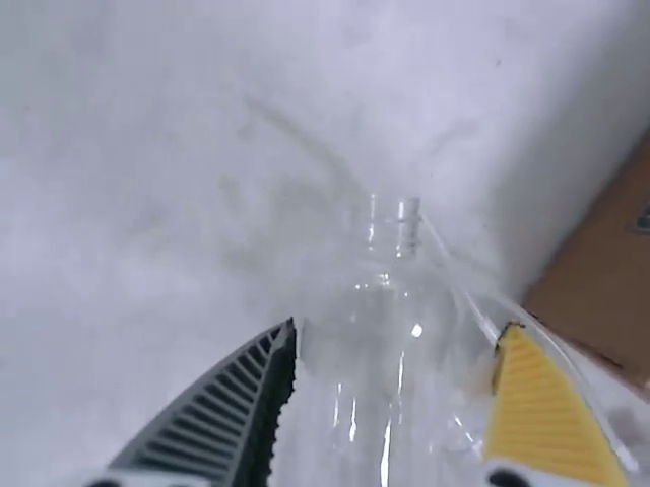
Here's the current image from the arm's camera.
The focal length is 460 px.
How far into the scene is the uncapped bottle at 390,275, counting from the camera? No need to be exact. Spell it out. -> Fifteen centimetres
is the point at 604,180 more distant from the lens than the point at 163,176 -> Yep
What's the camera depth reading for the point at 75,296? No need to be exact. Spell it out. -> Fourteen centimetres
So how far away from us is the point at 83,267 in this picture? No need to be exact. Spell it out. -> Thirteen centimetres
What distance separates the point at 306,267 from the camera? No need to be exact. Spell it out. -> Fourteen centimetres
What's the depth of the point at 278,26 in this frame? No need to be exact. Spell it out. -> Thirteen centimetres
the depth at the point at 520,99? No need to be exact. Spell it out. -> Fourteen centimetres
